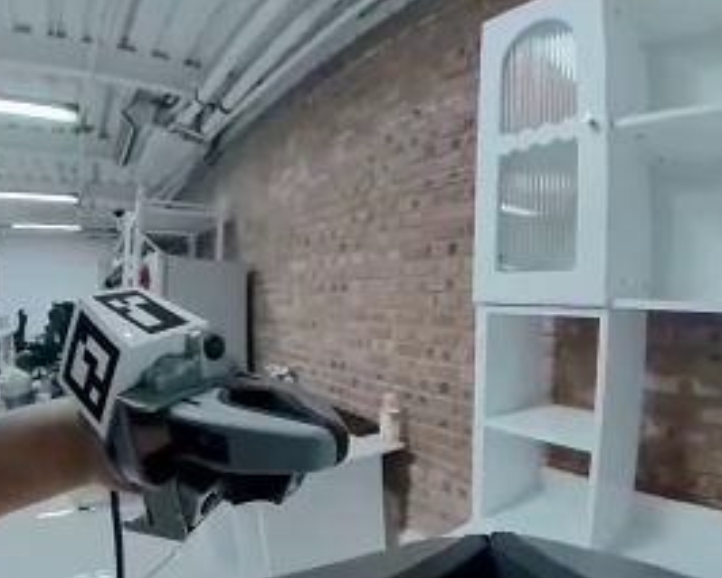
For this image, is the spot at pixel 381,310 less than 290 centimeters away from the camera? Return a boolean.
True
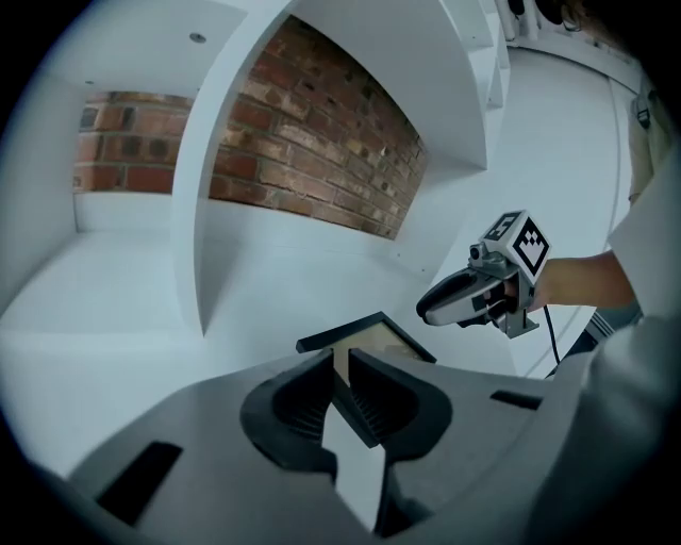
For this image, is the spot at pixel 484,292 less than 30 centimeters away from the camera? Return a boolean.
True
